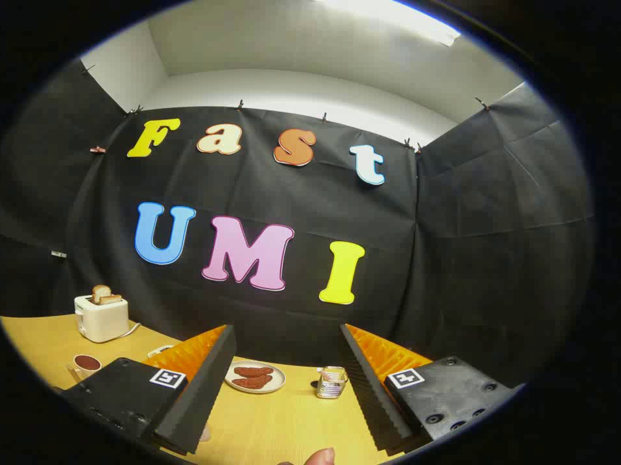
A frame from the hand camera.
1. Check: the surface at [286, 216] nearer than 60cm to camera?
No
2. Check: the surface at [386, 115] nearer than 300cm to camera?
Yes
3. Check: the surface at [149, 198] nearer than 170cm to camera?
Yes
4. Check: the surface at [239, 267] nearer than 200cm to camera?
Yes
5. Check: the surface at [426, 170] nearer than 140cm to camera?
Yes
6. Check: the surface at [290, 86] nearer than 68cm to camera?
No
